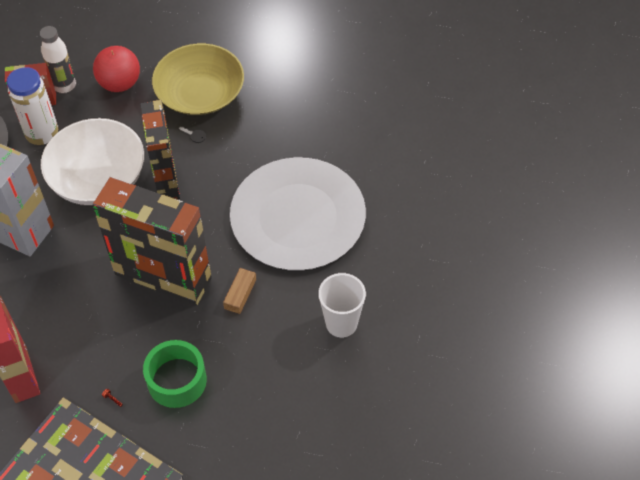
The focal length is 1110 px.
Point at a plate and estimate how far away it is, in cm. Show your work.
Position in the image: (297, 213)
Endpoints: (230, 214), (364, 214)
Size in pixels = 364 − 230 = 134 px
True size ≈ 22.9 cm
Distance from the camera = focal length × true size ÷ size in pixels = 1110 × 22.9 ÷ 134 = 189.7 cm
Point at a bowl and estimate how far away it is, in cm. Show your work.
Position in the image: (91, 158)
Endpoints: (46, 181), (138, 137)
Size in pixels = √((138 − 46)² + (181 − 137)²) = 102 px
True size ≈ 17.5 cm
Distance from the camera = focal length × true size ÷ size in pixels = 1110 × 17.5 ÷ 102 = 190.4 cm
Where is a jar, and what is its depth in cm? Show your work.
Position in the image: (32, 105)
Endpoints: (16, 111), (48, 100)
Size in pixels = √((48 − 16)² + (111 − 100)²) = 34 px
True size ≈ 5.6 cm
Distance from the camera = focal length × true size ÷ size in pixels = 1110 × 5.6 ÷ 34 = 182.8 cm
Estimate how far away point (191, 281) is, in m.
1.753
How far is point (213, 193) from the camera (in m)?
1.938
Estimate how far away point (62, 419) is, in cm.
169.2
